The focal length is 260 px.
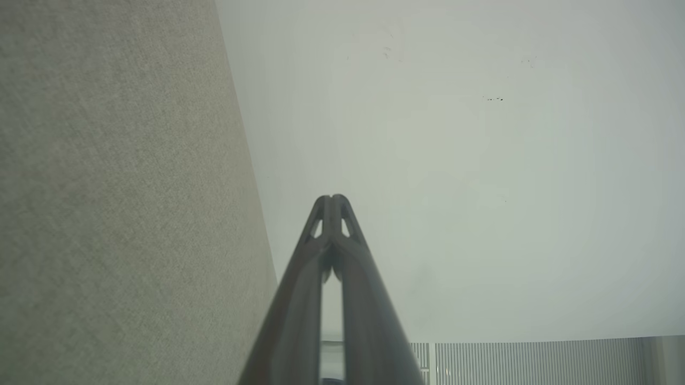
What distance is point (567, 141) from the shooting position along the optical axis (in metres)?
0.618

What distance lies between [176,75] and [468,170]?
2.169ft

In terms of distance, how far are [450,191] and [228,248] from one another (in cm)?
60.2

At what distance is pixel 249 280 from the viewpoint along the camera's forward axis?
34.9cm

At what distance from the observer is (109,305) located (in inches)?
5.81

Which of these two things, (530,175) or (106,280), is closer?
(106,280)

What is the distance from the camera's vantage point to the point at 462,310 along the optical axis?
1.040 meters

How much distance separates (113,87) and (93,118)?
0.075ft

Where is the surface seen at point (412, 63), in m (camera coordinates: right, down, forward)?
(0.146, -0.249, 0.532)

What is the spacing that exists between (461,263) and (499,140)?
453 mm

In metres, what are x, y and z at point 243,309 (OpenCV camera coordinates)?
(-0.123, 0.158, 0.329)

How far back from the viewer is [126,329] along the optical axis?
0.158 meters

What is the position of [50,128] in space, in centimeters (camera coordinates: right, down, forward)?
(-13.5, -2.6, 11.4)

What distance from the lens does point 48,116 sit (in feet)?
0.371

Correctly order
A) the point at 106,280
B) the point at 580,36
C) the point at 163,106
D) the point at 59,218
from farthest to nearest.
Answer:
the point at 580,36 > the point at 163,106 > the point at 106,280 > the point at 59,218

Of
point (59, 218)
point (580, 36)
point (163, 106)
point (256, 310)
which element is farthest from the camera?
point (580, 36)

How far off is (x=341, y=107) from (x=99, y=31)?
484 millimetres

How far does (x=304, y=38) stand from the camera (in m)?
0.513

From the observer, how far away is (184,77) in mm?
209

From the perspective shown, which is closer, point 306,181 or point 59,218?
point 59,218

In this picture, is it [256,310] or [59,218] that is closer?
[59,218]

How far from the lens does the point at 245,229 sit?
1.090 ft

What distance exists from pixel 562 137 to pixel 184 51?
772 mm
